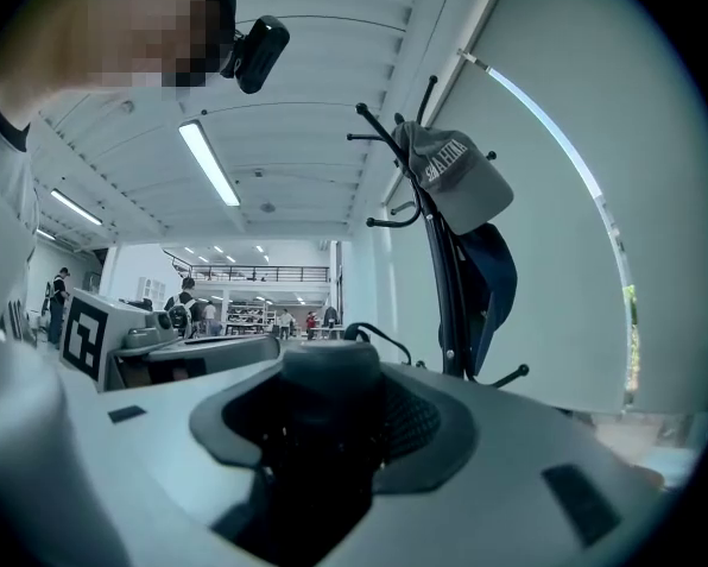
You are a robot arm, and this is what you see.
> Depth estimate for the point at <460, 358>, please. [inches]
10.4 in
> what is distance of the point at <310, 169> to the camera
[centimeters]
188.8 cm
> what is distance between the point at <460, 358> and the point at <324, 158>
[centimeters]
220.2 cm
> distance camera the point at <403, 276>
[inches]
69.7 in
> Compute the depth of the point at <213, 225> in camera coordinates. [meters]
2.613 m
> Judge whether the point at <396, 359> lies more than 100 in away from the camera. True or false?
False
